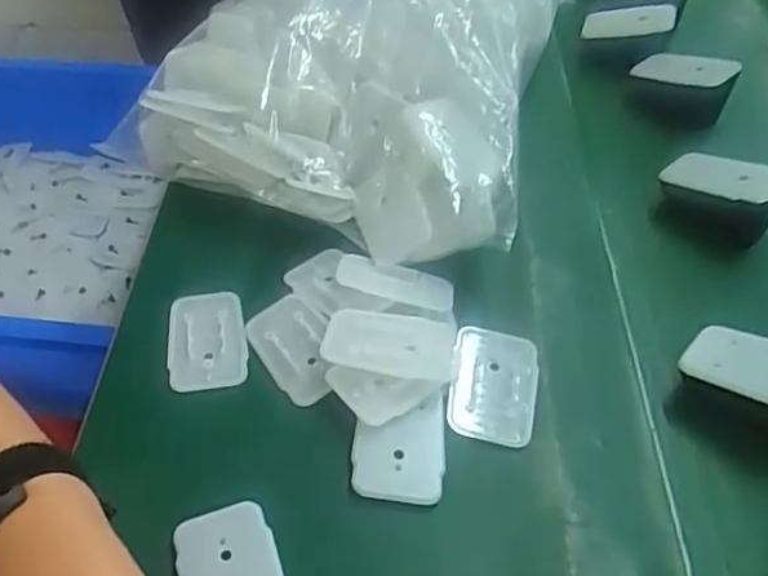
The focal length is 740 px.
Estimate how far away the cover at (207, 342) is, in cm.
44.1
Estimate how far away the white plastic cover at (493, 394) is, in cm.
40.0
